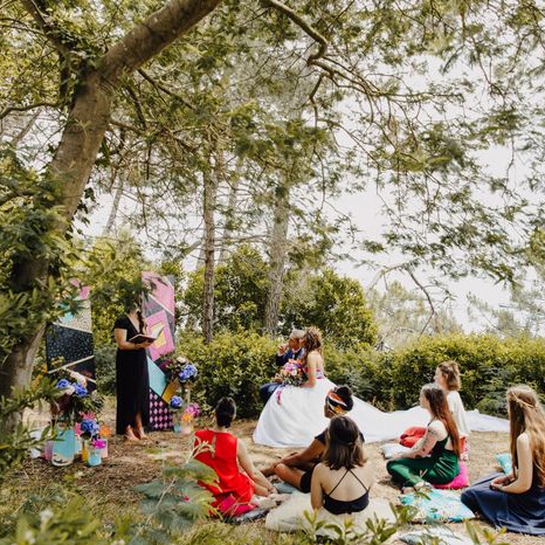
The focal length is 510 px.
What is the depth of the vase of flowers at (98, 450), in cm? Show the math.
Opposite edges: (97, 437), (97, 466)
True span ≈ 30.3 cm
Span in pixels = 466 - 437 = 29 px
Distance from the camera = focal length × true span / span in pixels = 510 × 30.3 / 29 = 532.9 cm
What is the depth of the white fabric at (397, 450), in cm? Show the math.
Opposite edges: (380, 452), (410, 448)
True span ≈ 36.9 cm
Span in pixels = √((410 - 380)² + (452 - 448)²) = 30 px
Distance from the camera = focal length × true span / span in pixels = 510 × 36.9 / 30 = 627.3 cm
